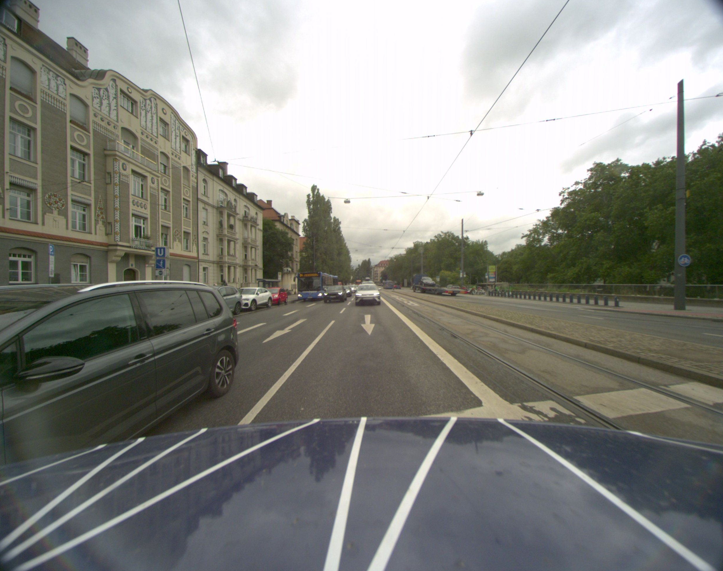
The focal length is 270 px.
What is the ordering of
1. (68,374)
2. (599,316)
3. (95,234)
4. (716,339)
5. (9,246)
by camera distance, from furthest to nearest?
(95,234), (9,246), (599,316), (716,339), (68,374)

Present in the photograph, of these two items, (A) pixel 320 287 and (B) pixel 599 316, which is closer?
(B) pixel 599 316

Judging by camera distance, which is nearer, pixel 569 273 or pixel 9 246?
pixel 9 246

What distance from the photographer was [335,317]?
43.3 ft

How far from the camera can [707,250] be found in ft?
103

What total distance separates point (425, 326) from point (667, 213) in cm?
4588

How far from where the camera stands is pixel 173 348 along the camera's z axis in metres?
2.96

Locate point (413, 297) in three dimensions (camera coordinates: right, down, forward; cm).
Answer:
(493, 118, 2529)

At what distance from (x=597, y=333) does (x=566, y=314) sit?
637 centimetres

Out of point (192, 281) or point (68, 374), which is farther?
point (192, 281)

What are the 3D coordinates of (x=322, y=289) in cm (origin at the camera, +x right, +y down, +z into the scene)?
(-393, 35, 2647)

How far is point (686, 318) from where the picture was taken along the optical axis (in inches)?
428

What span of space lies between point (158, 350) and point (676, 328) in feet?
45.6

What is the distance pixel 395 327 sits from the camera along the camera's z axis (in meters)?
9.37

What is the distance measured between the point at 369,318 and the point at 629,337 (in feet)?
27.8

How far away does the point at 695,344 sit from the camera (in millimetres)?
6292

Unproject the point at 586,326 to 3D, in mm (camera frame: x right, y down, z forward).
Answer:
(6826, 1251, 8030)

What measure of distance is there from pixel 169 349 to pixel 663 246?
172 ft

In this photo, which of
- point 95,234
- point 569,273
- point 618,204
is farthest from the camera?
point 569,273

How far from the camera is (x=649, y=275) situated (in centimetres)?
3632

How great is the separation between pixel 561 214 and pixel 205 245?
205ft

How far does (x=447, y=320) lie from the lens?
10535mm

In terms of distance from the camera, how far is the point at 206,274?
1369 inches
